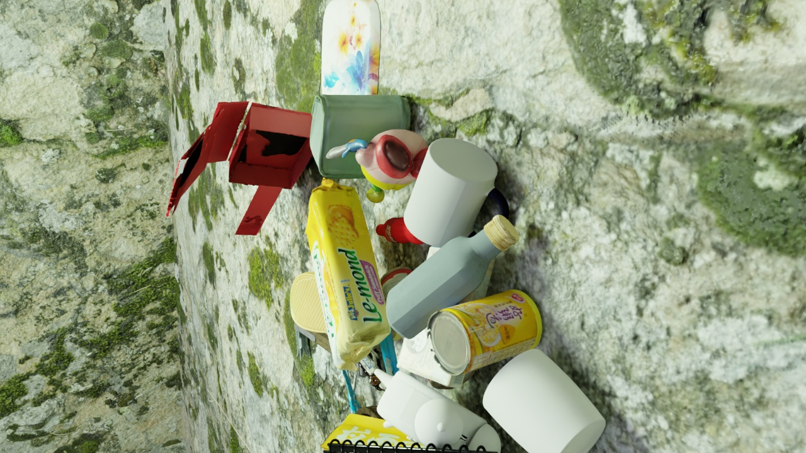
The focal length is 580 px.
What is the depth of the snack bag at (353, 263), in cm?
78.4
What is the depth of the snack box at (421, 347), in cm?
66.1
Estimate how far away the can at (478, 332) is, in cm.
59.4
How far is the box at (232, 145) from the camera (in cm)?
102.8
